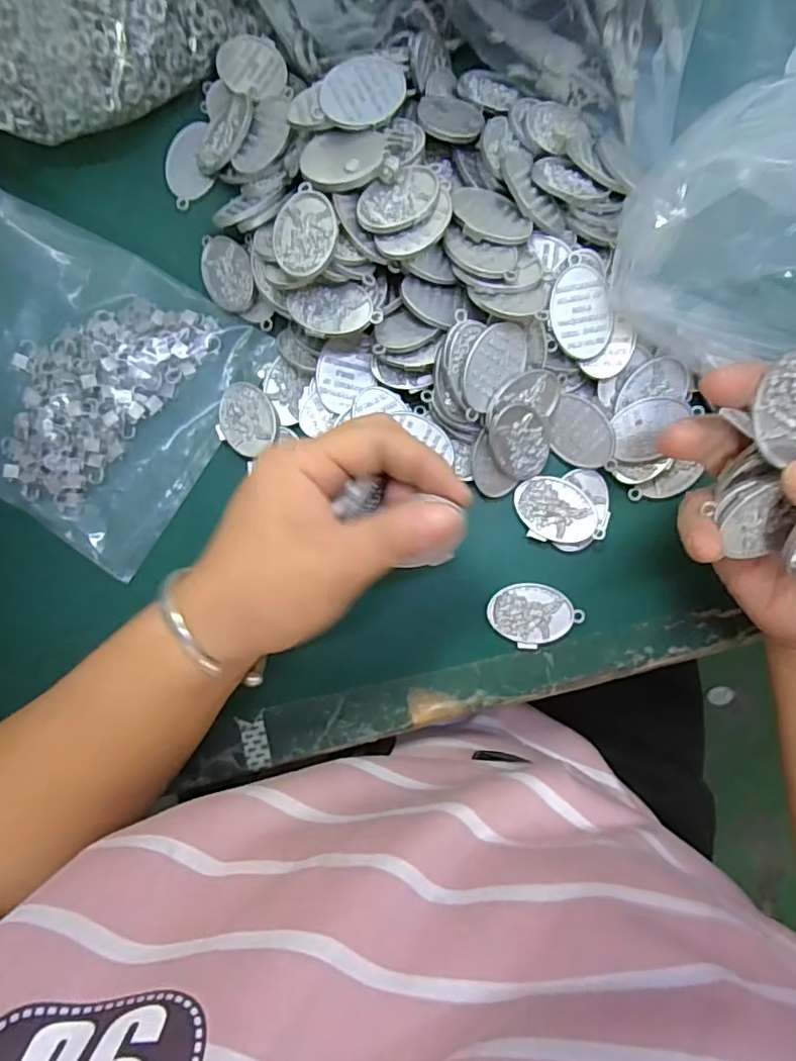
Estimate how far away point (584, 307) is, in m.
0.273
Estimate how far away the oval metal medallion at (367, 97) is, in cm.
26.7
